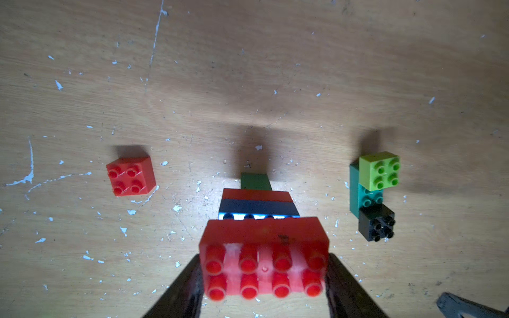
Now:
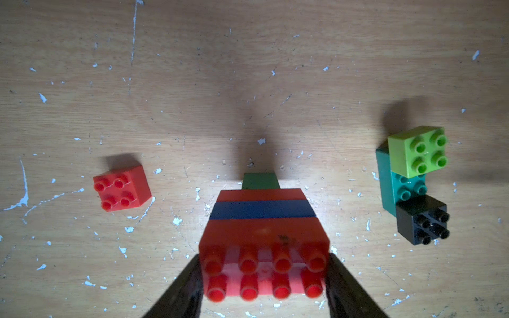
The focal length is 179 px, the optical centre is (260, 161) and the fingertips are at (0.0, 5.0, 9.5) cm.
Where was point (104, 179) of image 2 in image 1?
[116, 168]
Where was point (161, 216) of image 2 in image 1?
[162, 202]
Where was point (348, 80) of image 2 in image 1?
[334, 106]
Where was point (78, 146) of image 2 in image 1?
[90, 134]
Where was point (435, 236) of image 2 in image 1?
[384, 236]
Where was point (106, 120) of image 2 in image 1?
[120, 113]
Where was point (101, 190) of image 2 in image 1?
[114, 177]
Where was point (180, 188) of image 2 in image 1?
[183, 179]
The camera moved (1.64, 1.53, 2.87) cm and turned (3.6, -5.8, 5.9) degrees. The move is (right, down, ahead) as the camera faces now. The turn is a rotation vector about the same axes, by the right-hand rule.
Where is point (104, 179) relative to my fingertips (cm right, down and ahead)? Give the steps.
In image 1: (116, 168)
Lens distortion: small
Without the rotation = (116, 168) rotated by (-3.6, 5.8, -5.9) degrees = (145, 191)
Parallax in x = 145 - 104 = 41 px
Pixels from centre = 145 - 260 = -115 px
Depth = (focal length * move right - pixels from centre * move ahead) / parallax = (179 * 1.64 - (-115) * 2.87) / 41 = (293.56 - (-330.05)) / 41 = 623.61 / 41 = 15.2 cm
Right of the camera ≈ -13.4 cm
Down from the camera ≈ 1.5 cm
Offset = (right, down, depth) - fingertips = (-13.4, 1.5, 15.2) - (0.0, 5.0, 9.5) = (-13.4, -3.5, 5.7) cm
Would closing now pinch that exact spot? no
